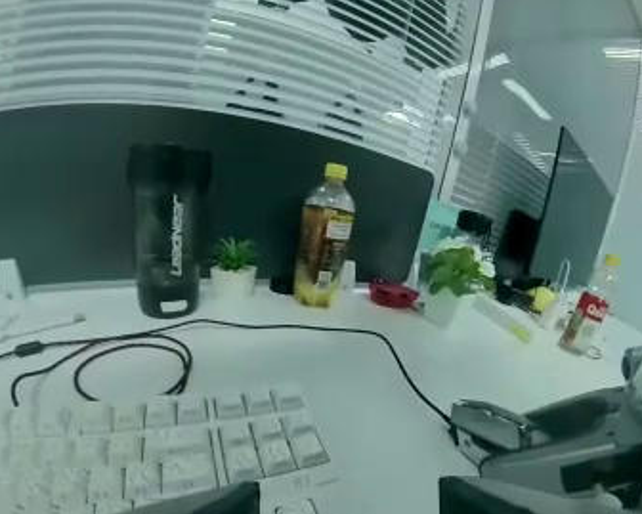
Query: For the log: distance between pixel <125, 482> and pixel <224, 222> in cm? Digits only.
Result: 37
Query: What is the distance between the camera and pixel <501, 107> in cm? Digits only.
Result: 66
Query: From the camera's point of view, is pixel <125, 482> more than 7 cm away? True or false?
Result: true
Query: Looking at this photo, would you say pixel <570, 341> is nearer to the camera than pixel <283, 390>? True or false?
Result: false
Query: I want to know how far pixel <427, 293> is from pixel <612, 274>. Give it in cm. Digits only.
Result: 38
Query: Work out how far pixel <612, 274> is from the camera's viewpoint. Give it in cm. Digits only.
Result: 40
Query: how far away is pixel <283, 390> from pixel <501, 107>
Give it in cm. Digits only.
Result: 83
